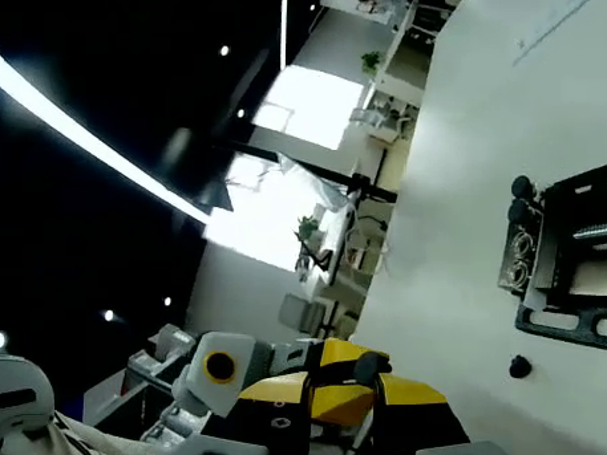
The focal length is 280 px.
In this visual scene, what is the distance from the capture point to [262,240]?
3.81 meters

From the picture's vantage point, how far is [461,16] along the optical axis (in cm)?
62.8

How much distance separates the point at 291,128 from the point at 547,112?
164.91 inches

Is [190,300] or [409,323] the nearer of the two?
[409,323]

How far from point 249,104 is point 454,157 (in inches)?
157.43

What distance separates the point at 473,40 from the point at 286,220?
11.120ft

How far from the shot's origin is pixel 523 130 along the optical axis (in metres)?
0.26

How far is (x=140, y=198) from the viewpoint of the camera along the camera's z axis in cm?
279.1

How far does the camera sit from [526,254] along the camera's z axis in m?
0.17

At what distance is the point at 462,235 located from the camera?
1.134 ft

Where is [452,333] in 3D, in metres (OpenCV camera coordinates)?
(0.176, 0.127, 0.286)

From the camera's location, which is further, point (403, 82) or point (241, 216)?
point (241, 216)

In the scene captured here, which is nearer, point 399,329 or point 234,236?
point 399,329

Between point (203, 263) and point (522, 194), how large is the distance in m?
4.05

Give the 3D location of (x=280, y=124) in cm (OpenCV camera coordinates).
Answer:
(-37.1, -160.1, 414.9)

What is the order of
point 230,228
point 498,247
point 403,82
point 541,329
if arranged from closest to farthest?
point 541,329 < point 498,247 < point 403,82 < point 230,228

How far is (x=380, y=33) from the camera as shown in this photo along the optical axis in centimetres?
405.8

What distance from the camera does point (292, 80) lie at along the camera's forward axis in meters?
4.14

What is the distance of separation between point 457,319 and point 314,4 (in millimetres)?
5329

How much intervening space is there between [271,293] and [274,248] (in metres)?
0.62

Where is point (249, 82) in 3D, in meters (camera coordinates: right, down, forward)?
(-0.807, -2.041, 3.562)

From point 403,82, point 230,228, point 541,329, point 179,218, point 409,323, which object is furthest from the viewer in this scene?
point 230,228

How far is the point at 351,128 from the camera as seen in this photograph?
13.443ft
